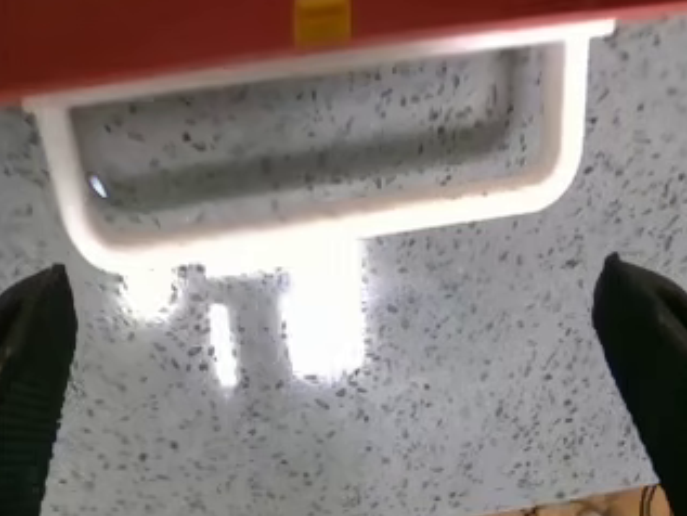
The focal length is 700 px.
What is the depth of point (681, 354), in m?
0.09
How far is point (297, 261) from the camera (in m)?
0.24
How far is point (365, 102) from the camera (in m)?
0.23
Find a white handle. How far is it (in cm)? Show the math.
Pixel: (430, 207)
Edge pixels: (57, 194), (584, 113)
Span in the image = √((584 - 57)² + (194 - 113)²) = 533 px
Actual span ≈ 14.8 cm
Depth = focal length × actual span / span in the image = 700 × 14.8 / 533 = 19.4 cm
